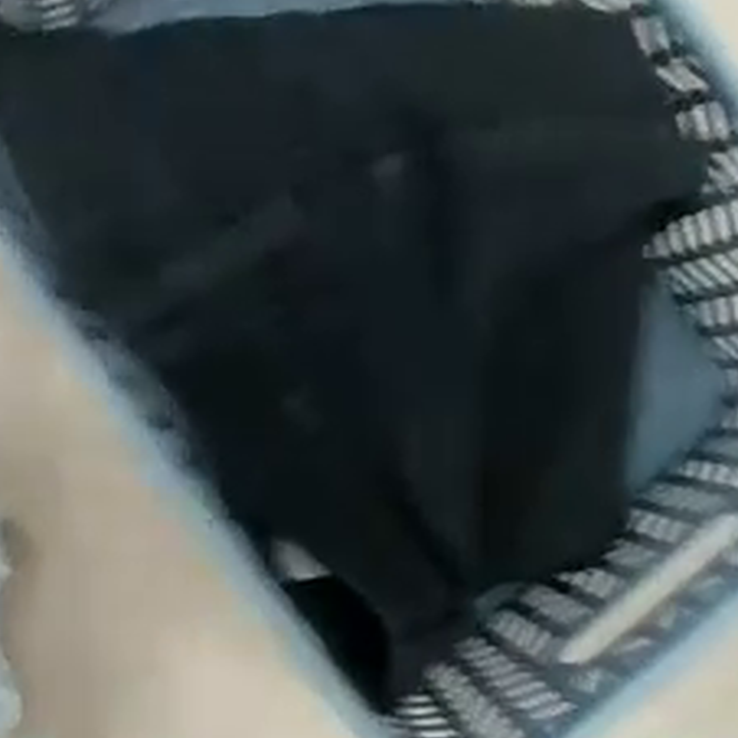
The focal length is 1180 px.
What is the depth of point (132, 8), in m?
0.437
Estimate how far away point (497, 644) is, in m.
0.432
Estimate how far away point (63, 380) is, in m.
0.444
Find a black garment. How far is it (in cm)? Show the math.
Pixel: (357, 226)
Opposite edges: (163, 383), (636, 39)
Size in pixels = sqrt((636 - 163)^2 + (383 - 39)^2) = 585 px
Physical size: about 17.1 cm
Distance from the camera = focal length * physical size / size in pixels = 1180 * 17.1 / 585 = 34.5 cm
